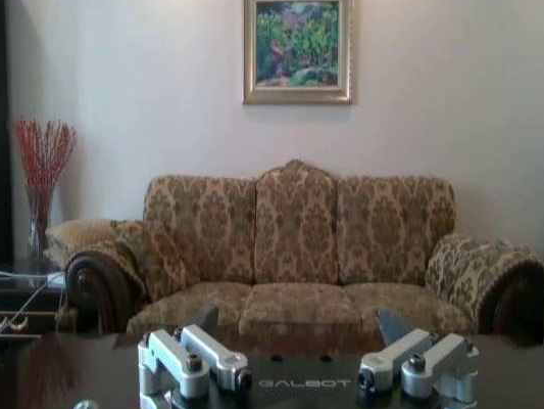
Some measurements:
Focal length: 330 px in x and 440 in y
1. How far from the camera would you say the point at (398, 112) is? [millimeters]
2459
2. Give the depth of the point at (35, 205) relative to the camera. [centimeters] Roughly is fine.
239
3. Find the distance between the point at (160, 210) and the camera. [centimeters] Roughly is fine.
222
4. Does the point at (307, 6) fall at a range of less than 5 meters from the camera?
Yes.
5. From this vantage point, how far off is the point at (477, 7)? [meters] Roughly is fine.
2.40
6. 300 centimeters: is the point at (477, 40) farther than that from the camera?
No.
